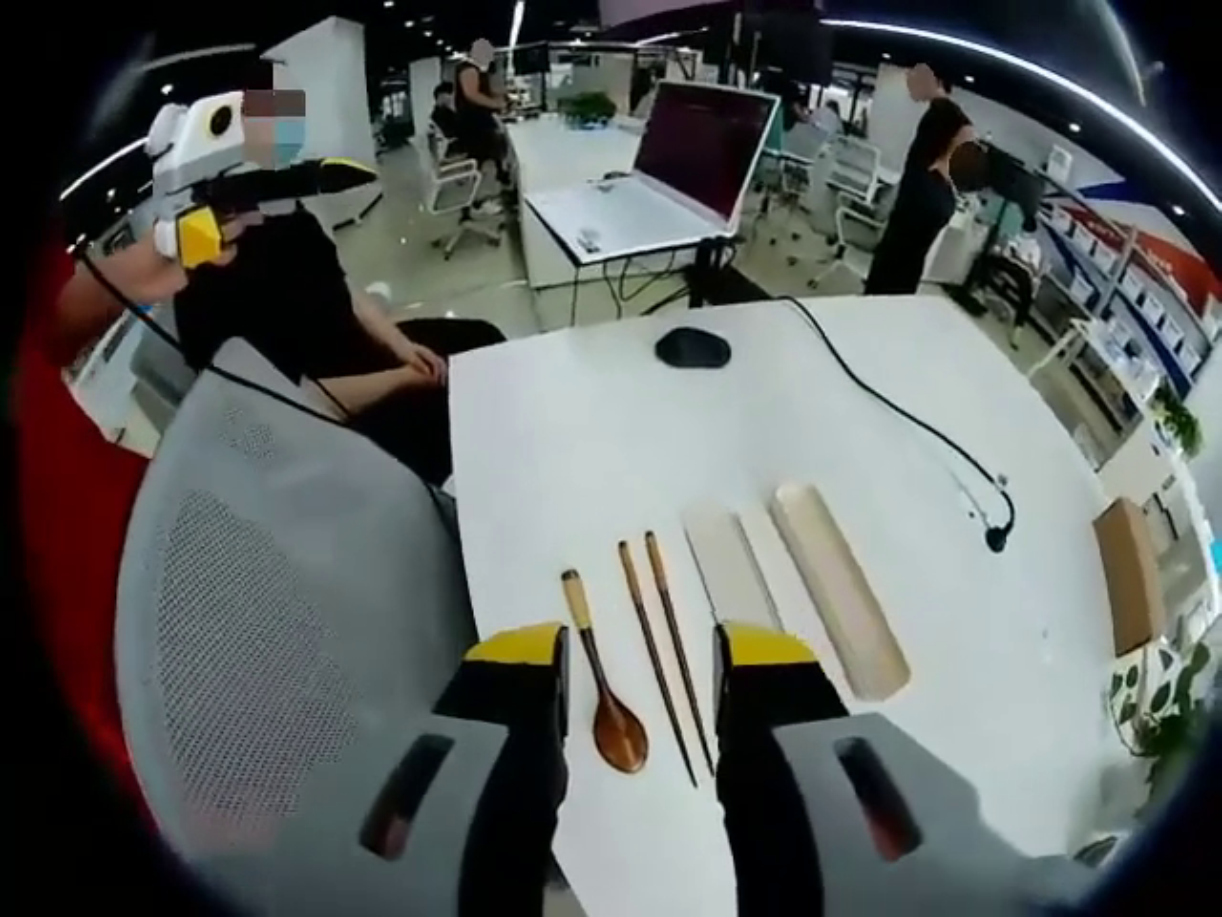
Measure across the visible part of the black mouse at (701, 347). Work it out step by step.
Actual size ≈ 10.3 cm
Edges: (655, 347), (730, 347)
Apparent size = 730 - 655 = 75 px
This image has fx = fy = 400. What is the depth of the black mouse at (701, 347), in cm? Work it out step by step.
Distance from the camera = focal length * actual size / apparent size = 400 * 10.3 / 75 = 54.9 cm
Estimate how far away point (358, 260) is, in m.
2.582
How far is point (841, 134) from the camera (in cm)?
246.2
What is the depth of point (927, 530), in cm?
38.0
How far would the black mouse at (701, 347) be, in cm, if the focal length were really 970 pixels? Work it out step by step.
Distance from the camera = focal length * actual size / apparent size = 970 * 10.3 / 75 = 133.2 cm
